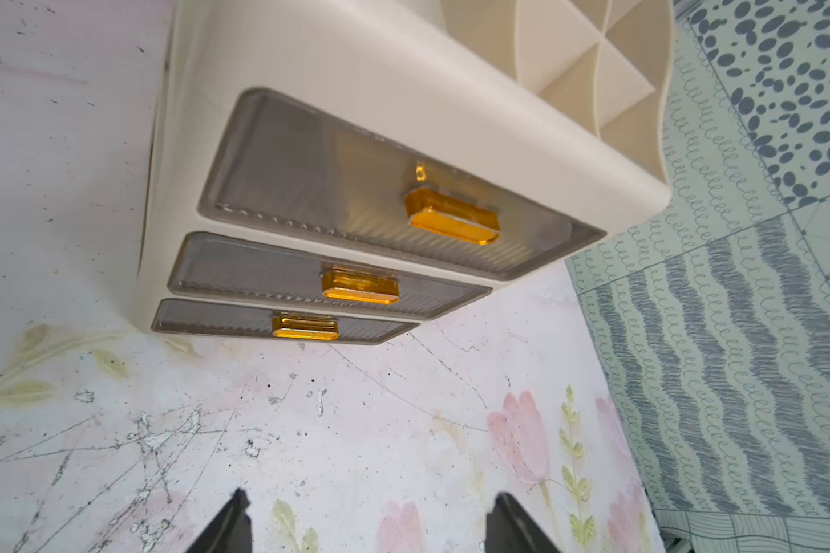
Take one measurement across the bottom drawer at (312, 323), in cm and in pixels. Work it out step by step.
Real size ≈ 18.7 cm
Edge pixels: (156, 314), (408, 330)
Apparent size = √((408 - 156)² + (330 - 314)²) = 253 px
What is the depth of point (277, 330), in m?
0.26
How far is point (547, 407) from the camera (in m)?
0.50
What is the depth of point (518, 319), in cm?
53.1
